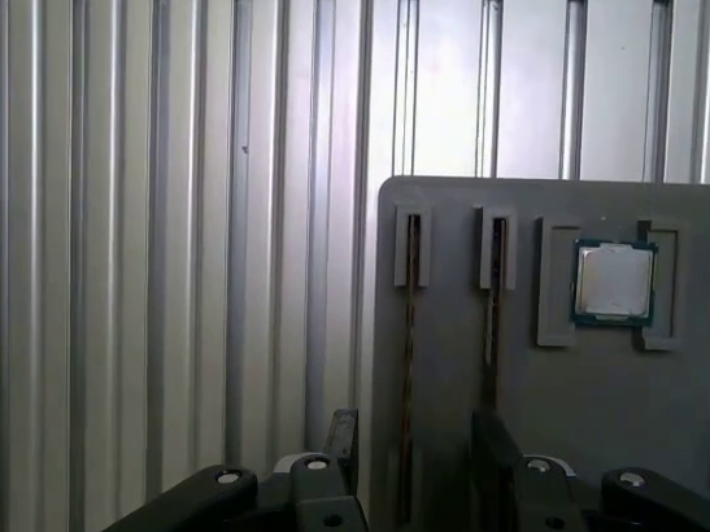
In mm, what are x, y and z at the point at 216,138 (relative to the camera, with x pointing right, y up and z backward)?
(-67, 62, -252)

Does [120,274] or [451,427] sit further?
[120,274]

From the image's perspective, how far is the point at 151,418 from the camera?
0.260 metres

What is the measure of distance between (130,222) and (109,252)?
18 millimetres

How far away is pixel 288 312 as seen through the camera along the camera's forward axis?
0.825ft

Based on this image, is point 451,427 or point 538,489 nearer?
point 538,489

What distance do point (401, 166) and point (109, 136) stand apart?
14.4cm

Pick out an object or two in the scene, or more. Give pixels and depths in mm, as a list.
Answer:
- square silver processor [613, 278]: 218 mm
- ram [408, 367]: 237 mm

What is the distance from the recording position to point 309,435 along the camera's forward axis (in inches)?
9.94

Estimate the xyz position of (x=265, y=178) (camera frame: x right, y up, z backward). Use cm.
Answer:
(-4.3, 4.2, -25.0)

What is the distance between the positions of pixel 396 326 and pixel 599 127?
13.3cm

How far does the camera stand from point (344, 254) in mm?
248

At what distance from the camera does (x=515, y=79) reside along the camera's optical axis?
237mm

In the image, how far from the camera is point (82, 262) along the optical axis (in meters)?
0.261

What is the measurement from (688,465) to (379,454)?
0.144 m

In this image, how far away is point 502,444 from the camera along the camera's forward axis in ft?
0.410

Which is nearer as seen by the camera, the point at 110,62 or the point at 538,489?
the point at 538,489

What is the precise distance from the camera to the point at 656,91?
232 millimetres
